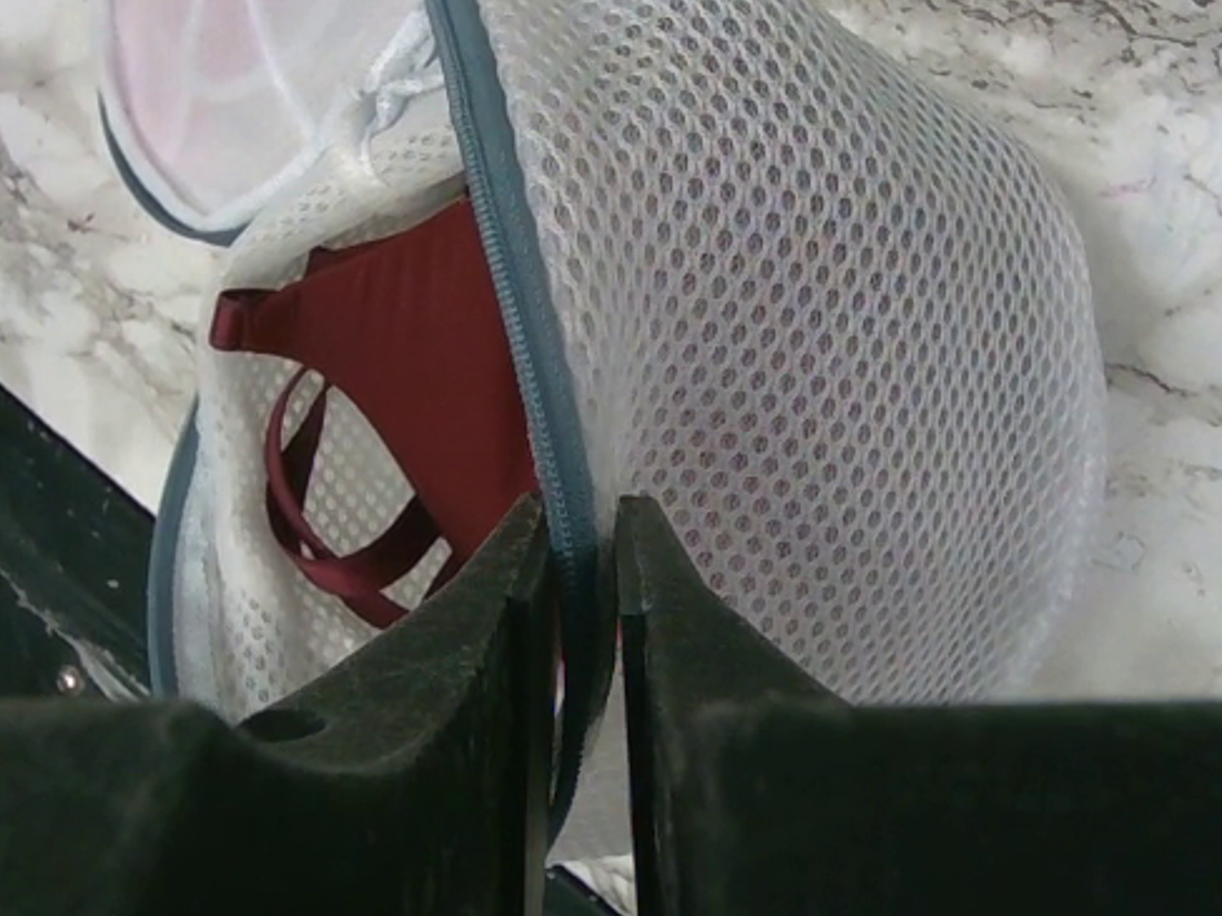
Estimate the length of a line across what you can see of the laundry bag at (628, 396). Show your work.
Real size ≈ 17.8 cm
Edges: (246, 230), (1072, 589)
Size in the image = √((1072 − 246)² + (589 − 230)²) = 901 px
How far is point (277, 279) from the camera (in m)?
0.226
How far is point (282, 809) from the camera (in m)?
0.042
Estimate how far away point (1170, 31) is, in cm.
21.7
